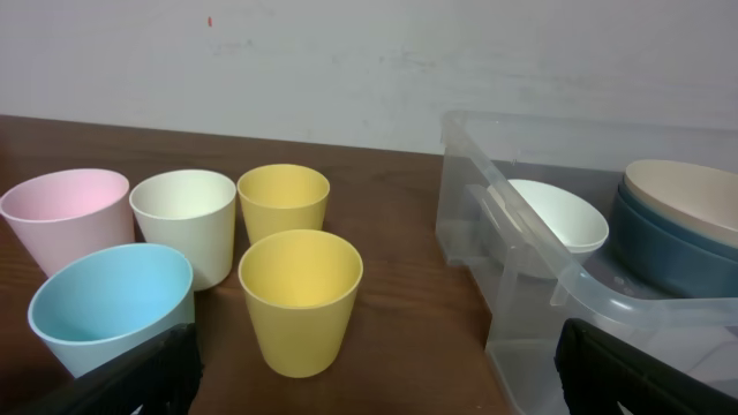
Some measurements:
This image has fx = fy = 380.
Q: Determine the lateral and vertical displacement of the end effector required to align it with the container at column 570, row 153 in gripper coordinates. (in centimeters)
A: 21.4 cm right; 5.2 cm down
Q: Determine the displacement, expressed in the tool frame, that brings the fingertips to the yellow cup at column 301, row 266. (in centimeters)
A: 5.1 cm left; 8.6 cm down; 15.5 cm forward
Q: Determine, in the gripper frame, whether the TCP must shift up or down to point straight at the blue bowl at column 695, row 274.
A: down
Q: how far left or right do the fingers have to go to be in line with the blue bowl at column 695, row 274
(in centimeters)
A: 29.3 cm right
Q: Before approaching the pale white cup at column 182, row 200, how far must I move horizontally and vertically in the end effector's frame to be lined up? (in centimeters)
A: 16.4 cm left; 6.4 cm down
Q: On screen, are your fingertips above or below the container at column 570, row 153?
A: below
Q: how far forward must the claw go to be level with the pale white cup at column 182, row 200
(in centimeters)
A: 22.3 cm
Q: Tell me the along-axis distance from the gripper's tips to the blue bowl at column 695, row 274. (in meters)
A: 0.204 m
